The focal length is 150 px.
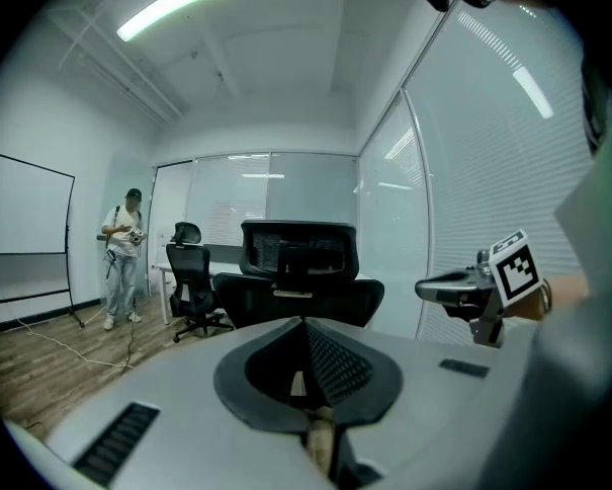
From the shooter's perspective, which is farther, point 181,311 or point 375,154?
point 375,154

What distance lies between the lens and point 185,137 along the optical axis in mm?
1948

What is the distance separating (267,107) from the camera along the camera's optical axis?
79.44 inches

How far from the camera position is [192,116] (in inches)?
76.70

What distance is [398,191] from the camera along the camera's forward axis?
1.162 metres

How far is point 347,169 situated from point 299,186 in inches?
29.69

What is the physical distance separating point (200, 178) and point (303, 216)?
173.6 cm

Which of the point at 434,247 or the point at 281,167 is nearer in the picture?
the point at 434,247

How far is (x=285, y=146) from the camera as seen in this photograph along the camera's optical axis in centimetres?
203.5

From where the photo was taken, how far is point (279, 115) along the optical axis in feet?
6.656

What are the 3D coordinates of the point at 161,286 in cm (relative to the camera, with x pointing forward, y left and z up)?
(137.4, 172.2, -50.0)

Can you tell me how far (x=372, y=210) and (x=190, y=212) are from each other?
2542 millimetres

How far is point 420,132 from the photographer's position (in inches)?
31.78

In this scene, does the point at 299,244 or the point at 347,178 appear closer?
the point at 299,244

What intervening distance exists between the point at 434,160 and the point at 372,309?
1.008m

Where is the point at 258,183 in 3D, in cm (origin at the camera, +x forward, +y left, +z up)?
(201.1, 66.9, 86.7)

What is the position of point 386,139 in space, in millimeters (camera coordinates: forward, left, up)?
(1255, -821, 1060)

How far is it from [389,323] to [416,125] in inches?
63.61

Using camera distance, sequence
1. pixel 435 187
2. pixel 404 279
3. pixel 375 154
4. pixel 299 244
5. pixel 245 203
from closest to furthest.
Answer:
pixel 299 244 < pixel 435 187 < pixel 404 279 < pixel 375 154 < pixel 245 203

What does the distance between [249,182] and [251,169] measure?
0.211 m

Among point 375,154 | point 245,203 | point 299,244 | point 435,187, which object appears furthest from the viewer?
point 245,203

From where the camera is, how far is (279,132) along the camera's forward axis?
2.030 m

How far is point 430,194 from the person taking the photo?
0.808m
